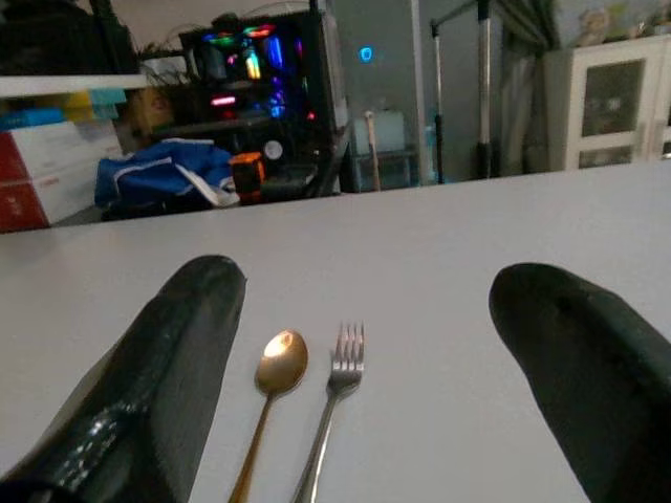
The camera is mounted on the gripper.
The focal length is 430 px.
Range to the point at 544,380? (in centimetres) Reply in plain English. Approximately 8.5 cm.
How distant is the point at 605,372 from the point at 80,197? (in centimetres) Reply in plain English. About 120.2 cm.
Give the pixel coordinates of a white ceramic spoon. I don't see any white ceramic spoon in this image.
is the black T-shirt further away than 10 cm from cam No black T-shirt in view, so I can't say.
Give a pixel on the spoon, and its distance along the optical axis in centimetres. 272,384, 32.5 cm
